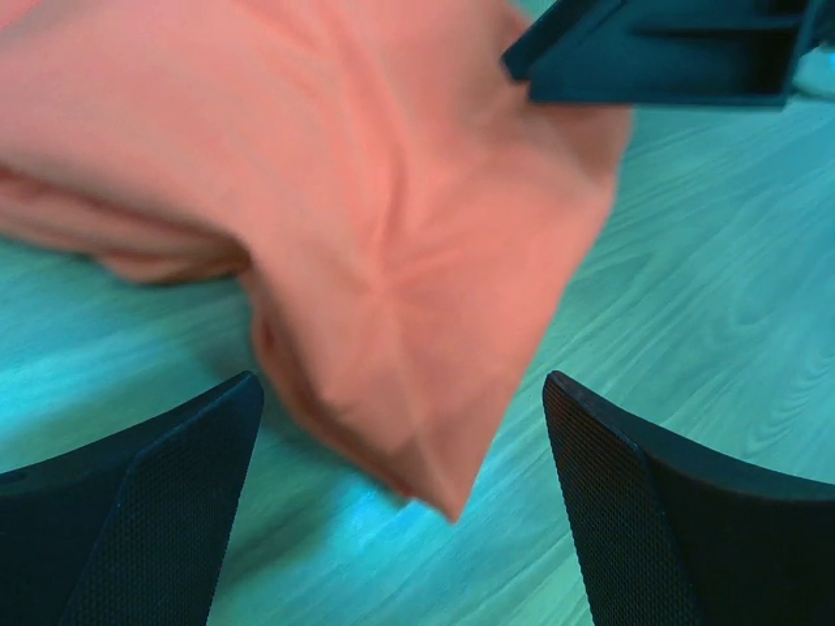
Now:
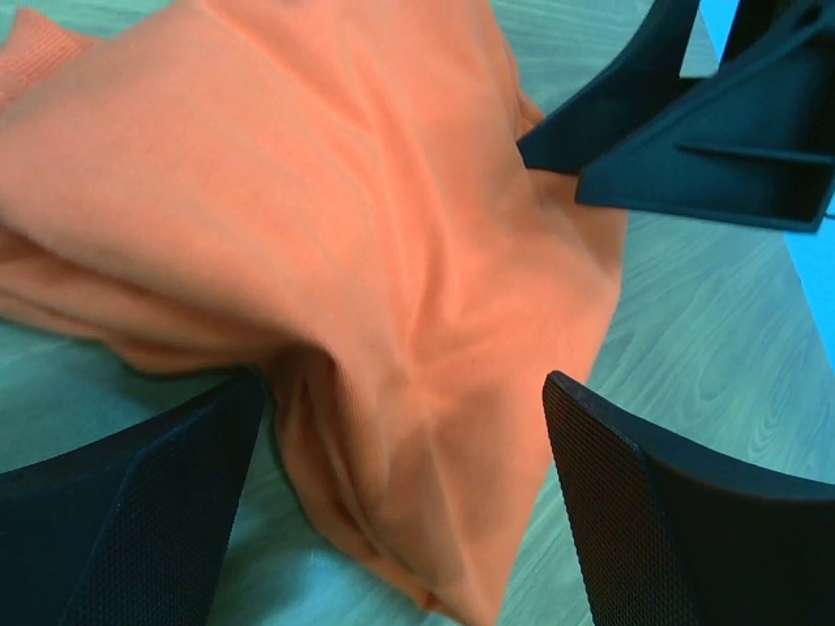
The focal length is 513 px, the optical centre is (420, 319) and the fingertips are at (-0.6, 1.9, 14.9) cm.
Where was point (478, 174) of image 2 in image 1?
[449, 88]
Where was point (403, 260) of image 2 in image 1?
[364, 175]
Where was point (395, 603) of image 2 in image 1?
[377, 487]
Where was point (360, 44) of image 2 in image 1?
out of view
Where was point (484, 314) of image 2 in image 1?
[453, 225]
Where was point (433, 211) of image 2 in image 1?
[396, 128]
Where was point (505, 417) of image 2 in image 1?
[472, 323]
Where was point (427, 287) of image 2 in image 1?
[391, 201]
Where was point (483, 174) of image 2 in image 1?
[456, 88]
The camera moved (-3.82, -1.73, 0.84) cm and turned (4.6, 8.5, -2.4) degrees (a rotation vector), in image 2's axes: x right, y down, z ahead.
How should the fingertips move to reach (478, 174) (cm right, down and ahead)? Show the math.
In image 1: (449, 88)
Lens distortion: small
With the camera's turn undone = (449, 88) rotated by (-4.6, -8.5, 2.4) degrees = (382, 135)
Shift in x = 382 − 478 = -96 px
Pixels from centre = 382 − 420 = -38 px
Depth = (focal length × move right − pixels from centre × move ahead) ÷ shift = (513 × (-3.82) − (-38) × 0.84) ÷ (-96) = (-1959.66 − (-31.92)) ÷ (-96) = -1927.74 ÷ (-96) = 20.1 cm
Right of the camera = (x − centre x) × depth ÷ focal length = (478 − 420) × 20.1 ÷ 513 = 2.3 cm
Down from the camera = (y − centre y) × depth ÷ focal length = (174 − 319) × 20.1 ÷ 513 = -5.7 cm
Offset = (right, down, depth) − fingertips = (2.3, -5.7, 20.1) − (-0.6, 1.9, 14.9) = (2.9, -7.6, 5.2) cm
Between the fingers? no
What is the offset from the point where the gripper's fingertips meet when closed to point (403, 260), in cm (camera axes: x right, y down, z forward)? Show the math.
In image 1: (364, 175)
Lens distortion: small
With the camera's turn undone = (364, 175) rotated by (-4.6, -8.5, 2.4) degrees = (292, 212)
Shift in x = 292 − 403 = -111 px
Pixels from centre = 292 − 420 = -128 px
Depth = (focal length × move right − pixels from centre × move ahead) ÷ shift = (513 × (-3.82) − (-128) × 0.84) ÷ (-111) = (-1959.66 − (-107.52)) ÷ (-111) = -1852.14 ÷ (-111) = 16.7 cm
Right of the camera = (x − centre x) × depth ÷ focal length = (403 − 420) × 16.7 ÷ 513 = -0.6 cm
Down from the camera = (y − centre y) × depth ÷ focal length = (260 − 319) × 16.7 ÷ 513 = -1.9 cm
Offset = (right, down, depth) − fingertips = (-0.6, -1.9, 16.7) − (-0.6, 1.9, 14.9) = (0.0, -3.8, 1.8) cm
Between the fingers? no
